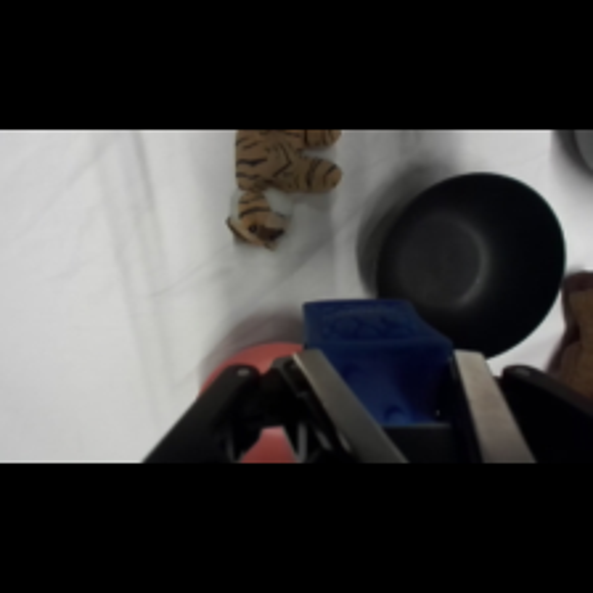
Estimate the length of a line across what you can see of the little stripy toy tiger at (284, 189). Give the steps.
Real size ≈ 8.6 cm
Edge pixels: (239, 189), (332, 189)
Apparent size = 332 - 239 = 93 px
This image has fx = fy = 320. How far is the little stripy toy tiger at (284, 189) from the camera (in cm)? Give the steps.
Depth = focal length × real size / apparent size = 320 × 8.6 / 93 = 29.6 cm
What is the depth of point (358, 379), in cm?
12.1
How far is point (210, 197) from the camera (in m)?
0.326
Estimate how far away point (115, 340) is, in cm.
35.4
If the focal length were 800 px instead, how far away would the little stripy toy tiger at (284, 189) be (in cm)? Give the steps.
Depth = focal length × real size / apparent size = 800 × 8.6 / 93 = 74.0 cm
